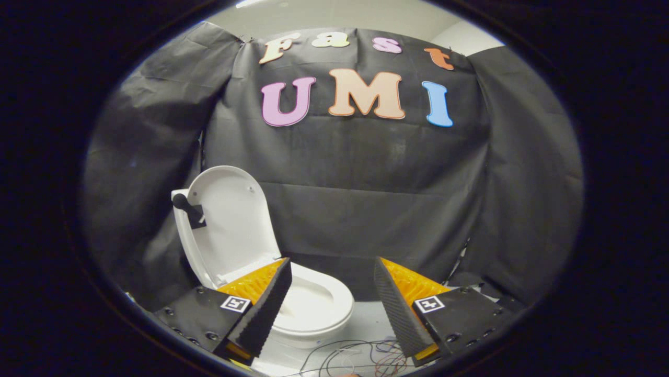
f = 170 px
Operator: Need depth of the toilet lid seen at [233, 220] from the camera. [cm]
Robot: approx. 49.6 cm
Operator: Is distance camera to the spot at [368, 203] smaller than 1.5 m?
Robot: yes
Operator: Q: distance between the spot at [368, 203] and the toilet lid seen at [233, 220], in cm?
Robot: approx. 55.4 cm
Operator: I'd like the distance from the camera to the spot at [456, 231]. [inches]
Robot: approx. 29.9 in
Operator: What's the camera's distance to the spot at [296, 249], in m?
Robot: approx. 0.800 m
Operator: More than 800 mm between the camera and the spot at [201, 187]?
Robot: no
